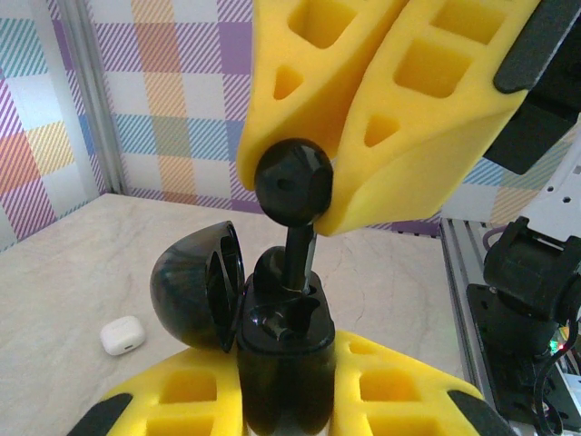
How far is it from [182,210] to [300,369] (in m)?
0.698

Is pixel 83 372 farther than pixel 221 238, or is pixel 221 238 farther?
pixel 83 372

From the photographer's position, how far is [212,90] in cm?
70.4

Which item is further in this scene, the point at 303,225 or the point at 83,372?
the point at 83,372

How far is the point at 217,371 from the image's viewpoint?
0.067 metres

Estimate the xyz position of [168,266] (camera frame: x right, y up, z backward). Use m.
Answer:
(-0.023, -0.009, -0.069)

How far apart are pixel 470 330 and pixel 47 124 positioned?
0.793 metres

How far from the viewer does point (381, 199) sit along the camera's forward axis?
6.4cm

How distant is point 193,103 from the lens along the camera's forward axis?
727 mm

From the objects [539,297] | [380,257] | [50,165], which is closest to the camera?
[539,297]

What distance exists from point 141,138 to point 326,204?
2.713 ft

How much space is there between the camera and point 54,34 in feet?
2.197

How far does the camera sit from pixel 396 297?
491 mm

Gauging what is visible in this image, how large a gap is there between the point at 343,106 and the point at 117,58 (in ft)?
2.655

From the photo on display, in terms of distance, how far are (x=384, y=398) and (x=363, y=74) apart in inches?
2.37

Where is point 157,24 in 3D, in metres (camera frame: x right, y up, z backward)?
(-0.244, 0.372, -0.673)

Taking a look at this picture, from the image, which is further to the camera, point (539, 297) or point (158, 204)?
point (158, 204)

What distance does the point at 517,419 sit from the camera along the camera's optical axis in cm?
33.4

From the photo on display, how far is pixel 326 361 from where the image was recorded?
64 mm

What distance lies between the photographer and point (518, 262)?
1.114 ft

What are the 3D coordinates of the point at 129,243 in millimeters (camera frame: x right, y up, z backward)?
(-268, -42, -611)

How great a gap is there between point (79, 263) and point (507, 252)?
58.5cm

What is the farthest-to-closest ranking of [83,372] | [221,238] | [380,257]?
[380,257]
[83,372]
[221,238]
